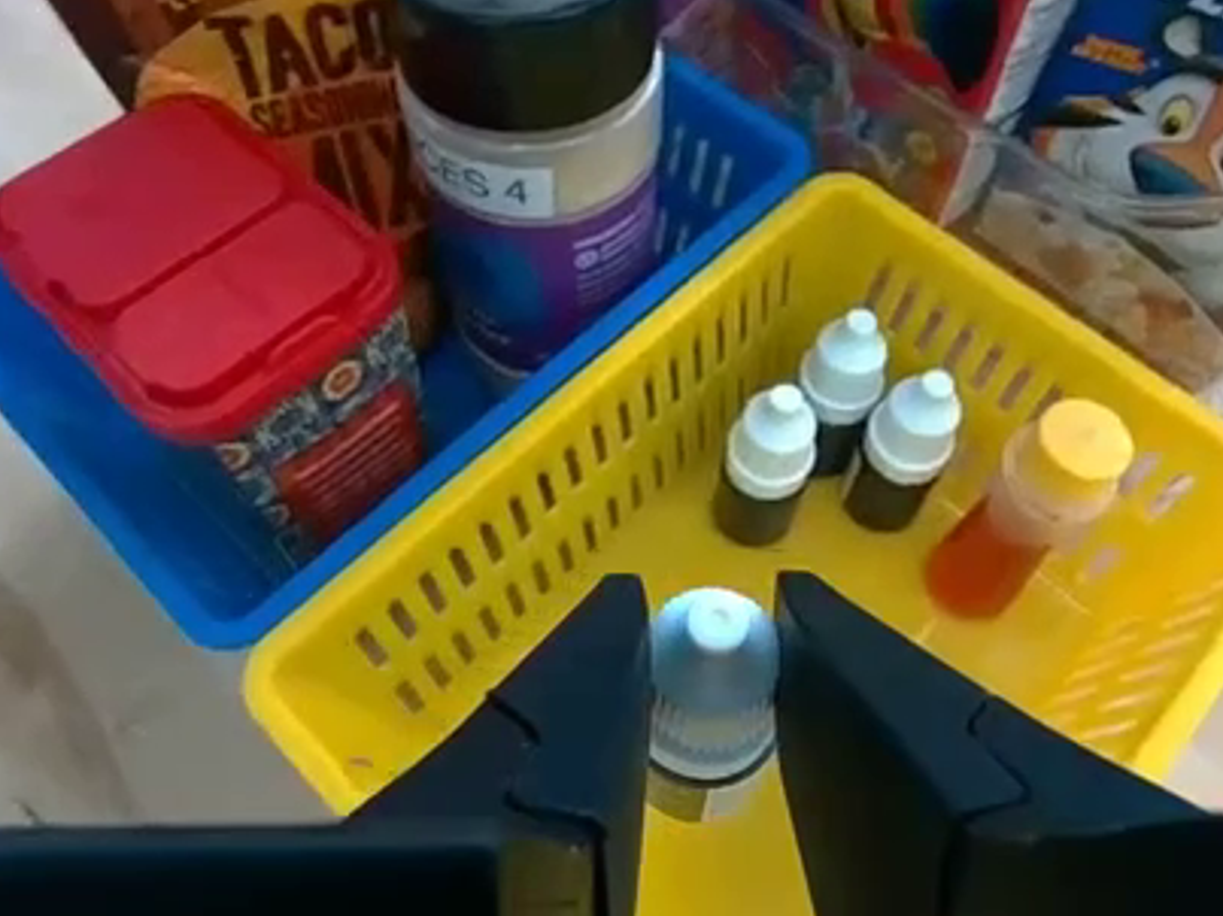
- Someone facing the camera is told to glance toward the small white-capped bottle located at (x=914, y=423). With 12 o'clock straight ahead, should they glance nearer 9 o'clock or 3 o'clock?
- 9 o'clock
- Facing the same way as the lens, would the yellow basket located at (x=1115, y=647) be off to your right or left?
- right
